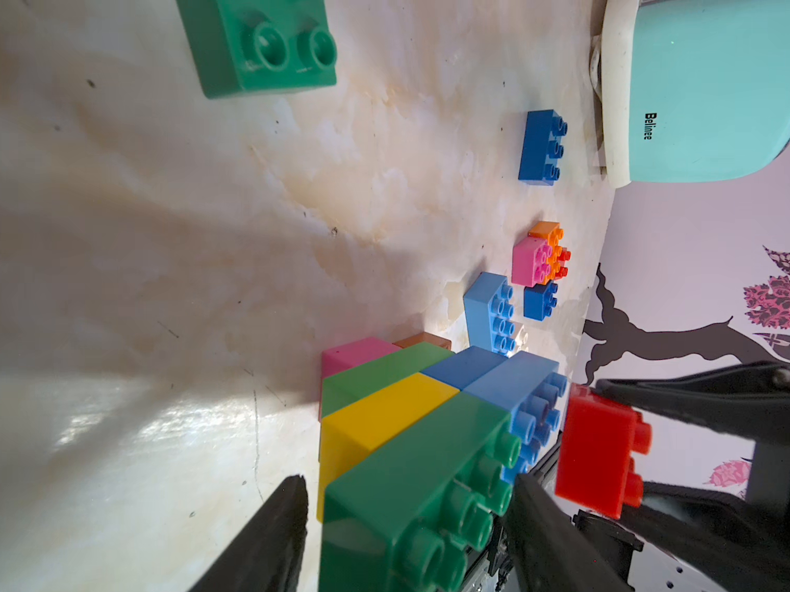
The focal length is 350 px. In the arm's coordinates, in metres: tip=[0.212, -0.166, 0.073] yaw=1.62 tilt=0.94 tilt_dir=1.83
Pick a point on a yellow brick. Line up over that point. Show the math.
Yellow brick: at (358, 427)
Spot straight below the gripper: (404, 497)
Gap right in the image ≈ -0.004 m
Gap up in the image ≈ 0.017 m
Image right, in the arm's axes = (cos(yaw), sin(yaw)) = (cos(1.62), sin(1.62)) = (-0.049, 0.999)
Image up, in the arm's axes = (-sin(yaw), cos(yaw)) = (-0.999, -0.049)
Move = gap right × image right + gap up × image up = -0.004 × (-0.049, 0.999) + 0.017 × (-0.999, -0.049) = (-0.017, -0.005) m
Goal = tip + move = (0.212, -0.166) + (-0.017, -0.005) = (0.195, -0.171) m
Distance to move = √((-0.017)² + (-0.005)²) = 0.018 m
Lined up to begin with (within 0.02 m)? 0.018 < 0.02, so yes
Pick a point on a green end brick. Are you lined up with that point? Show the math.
Green end brick: at (261, 46)
Spot straight below the gripper: (404, 497)
Gap right in the image ≈ -0.006 m
Gap up in the image ≈ 0.105 m
Image right, in the arm's axes = (cos(yaw), sin(yaw)) = (cos(1.62), sin(1.62)) = (-0.049, 0.999)
Image up, in the arm's axes = (-sin(yaw), cos(yaw)) = (-0.999, -0.049)
Move = gap right × image right + gap up × image up = -0.006 × (-0.049, 0.999) + 0.105 × (-0.999, -0.049) = (-0.105, -0.011) m
Goal = tip + move = (0.212, -0.166) + (-0.105, -0.011) = (0.107, -0.177) m
Distance to move = √((-0.105)² + (-0.011)²) = 0.106 m
Lined up (within 0.02 m)? 0.106 ≥ 0.02, so no
